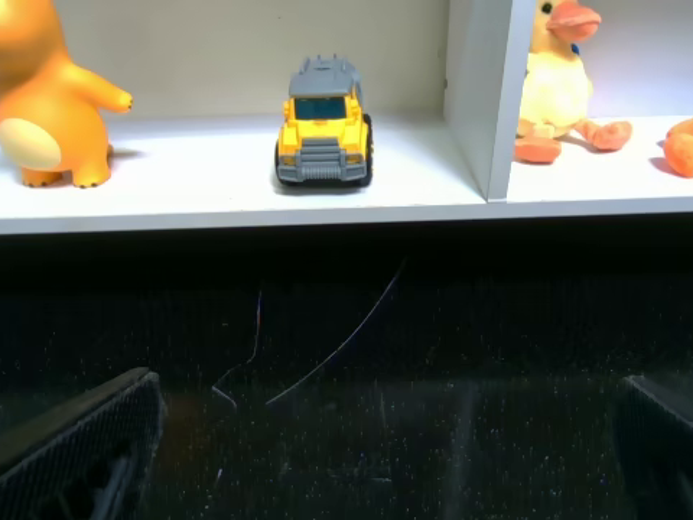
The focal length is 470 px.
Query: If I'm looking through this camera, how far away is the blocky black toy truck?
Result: I can't find the blocky black toy truck in this picture.
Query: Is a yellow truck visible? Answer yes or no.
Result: Yes.
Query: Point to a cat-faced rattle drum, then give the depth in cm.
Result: I can't spot any cat-faced rattle drum.
